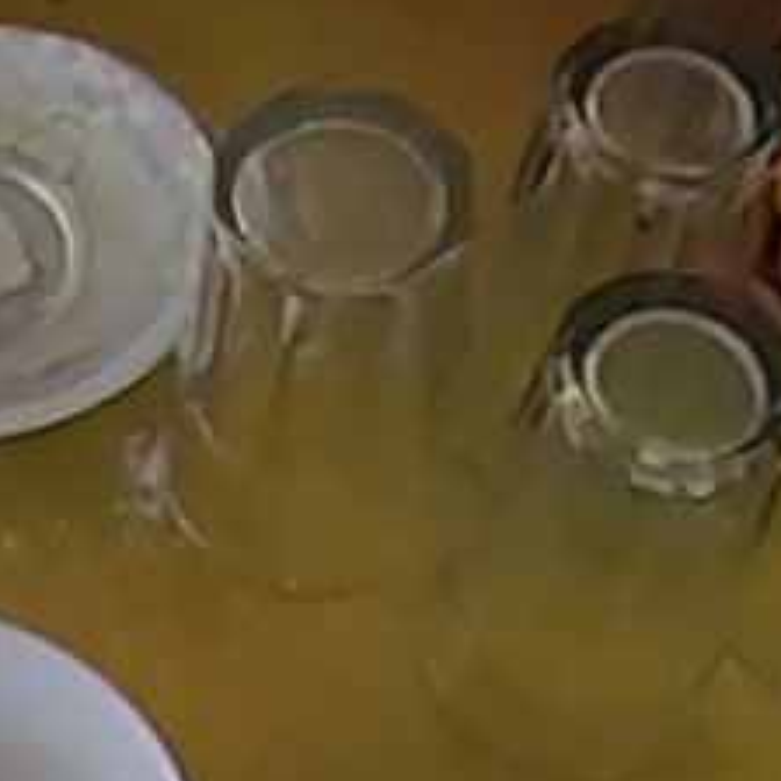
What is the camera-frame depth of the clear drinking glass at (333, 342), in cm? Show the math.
Edge pixels: (371, 92), (270, 591)
Actual size parallel to the image plane ≈ 12.9 cm
Apparent size = √((371 − 270)² + (591 − 92)²) = 509 px
Focal length ≈ 2100 px
Depth = focal length × actual size / apparent size = 2100 × 12.9 / 509 = 53.2 cm
